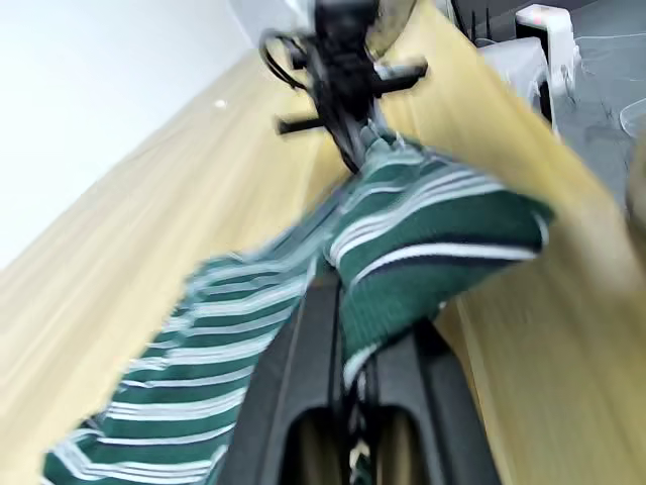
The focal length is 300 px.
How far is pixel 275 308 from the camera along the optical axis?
8.18 inches

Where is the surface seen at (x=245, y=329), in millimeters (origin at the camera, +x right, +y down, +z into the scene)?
(-58, 47, 206)

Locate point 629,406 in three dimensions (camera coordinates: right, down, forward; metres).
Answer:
(0.118, 0.058, 0.118)

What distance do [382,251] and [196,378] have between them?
0.18 metres

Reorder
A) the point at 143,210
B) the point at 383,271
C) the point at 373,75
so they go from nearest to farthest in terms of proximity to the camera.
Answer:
1. the point at 383,271
2. the point at 373,75
3. the point at 143,210

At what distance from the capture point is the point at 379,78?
0.750 ft

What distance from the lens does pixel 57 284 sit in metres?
0.45

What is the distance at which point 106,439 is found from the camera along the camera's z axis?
183 millimetres

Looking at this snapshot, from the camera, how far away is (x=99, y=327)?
1.064 ft

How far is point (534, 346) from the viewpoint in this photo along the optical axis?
0.485 ft

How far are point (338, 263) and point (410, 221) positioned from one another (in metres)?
0.02

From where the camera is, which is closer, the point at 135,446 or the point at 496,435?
the point at 496,435

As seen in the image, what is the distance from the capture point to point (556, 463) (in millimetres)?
115

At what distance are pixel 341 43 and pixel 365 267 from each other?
0.736ft

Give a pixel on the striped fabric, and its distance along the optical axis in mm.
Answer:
(405, 263), 62 mm

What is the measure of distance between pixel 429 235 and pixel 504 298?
13.3 centimetres

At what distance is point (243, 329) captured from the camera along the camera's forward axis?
0.679 ft

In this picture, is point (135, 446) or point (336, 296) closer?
point (336, 296)
